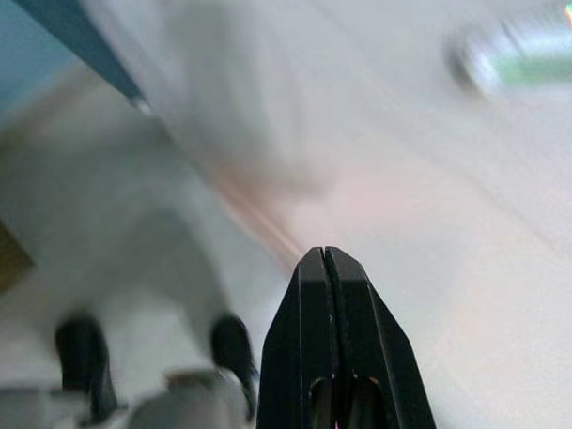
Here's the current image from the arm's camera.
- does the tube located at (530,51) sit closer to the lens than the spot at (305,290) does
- no
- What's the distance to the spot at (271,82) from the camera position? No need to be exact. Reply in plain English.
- In this image, the depth of the spot at (271,82) is roughly 246 millimetres.
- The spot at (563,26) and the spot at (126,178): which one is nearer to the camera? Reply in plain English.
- Looking at the spot at (563,26) and the spot at (126,178), the camera sits closer to the spot at (563,26).
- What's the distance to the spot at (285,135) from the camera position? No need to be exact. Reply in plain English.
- The spot at (285,135) appears at a camera distance of 244 millimetres.
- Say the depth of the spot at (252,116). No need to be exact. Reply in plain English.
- From the lens, the spot at (252,116) is about 245 millimetres away.
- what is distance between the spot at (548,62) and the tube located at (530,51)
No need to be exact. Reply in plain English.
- The spot at (548,62) and the tube located at (530,51) are 14 millimetres apart.
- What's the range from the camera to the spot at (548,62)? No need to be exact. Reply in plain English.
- Along the camera's viewing axis, the spot at (548,62) is 231 millimetres out.
